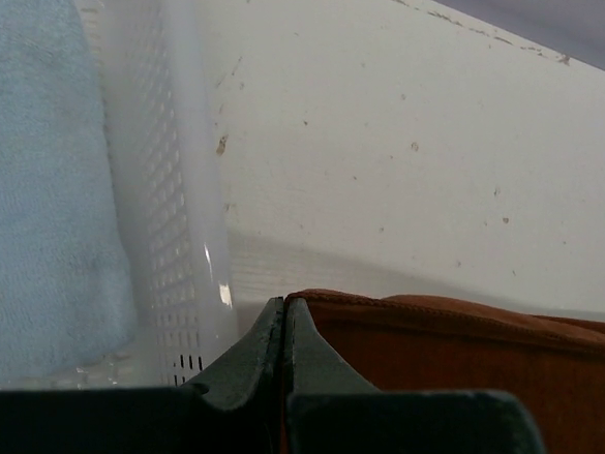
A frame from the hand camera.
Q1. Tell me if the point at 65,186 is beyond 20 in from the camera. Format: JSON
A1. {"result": false}

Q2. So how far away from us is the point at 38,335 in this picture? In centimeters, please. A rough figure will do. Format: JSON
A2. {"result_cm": 17}

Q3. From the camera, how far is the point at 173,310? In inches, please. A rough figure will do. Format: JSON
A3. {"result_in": 8}

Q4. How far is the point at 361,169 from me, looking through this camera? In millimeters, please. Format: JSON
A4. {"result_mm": 321}

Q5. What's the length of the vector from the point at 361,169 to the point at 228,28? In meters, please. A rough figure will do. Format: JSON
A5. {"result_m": 0.15}

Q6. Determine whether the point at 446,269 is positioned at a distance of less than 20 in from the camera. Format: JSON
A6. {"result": true}

